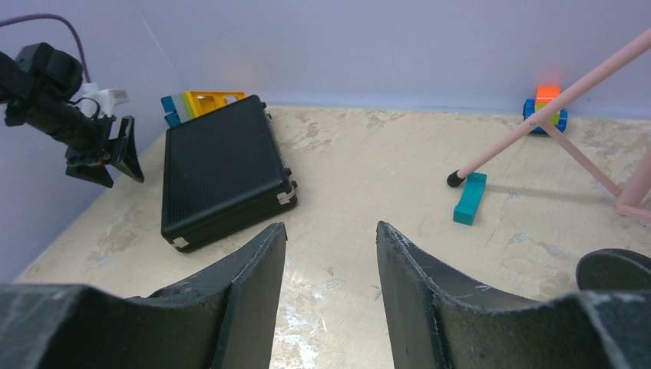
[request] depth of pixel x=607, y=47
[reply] Its depth is about 473 mm.
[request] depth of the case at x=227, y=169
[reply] Its depth is about 550 mm.
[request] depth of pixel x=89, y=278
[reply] Its depth is about 549 mm.
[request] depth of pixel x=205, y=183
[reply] Its depth is about 540 mm.
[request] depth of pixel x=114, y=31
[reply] Its depth is about 732 mm.
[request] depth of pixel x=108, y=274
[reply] Its depth is about 544 mm.
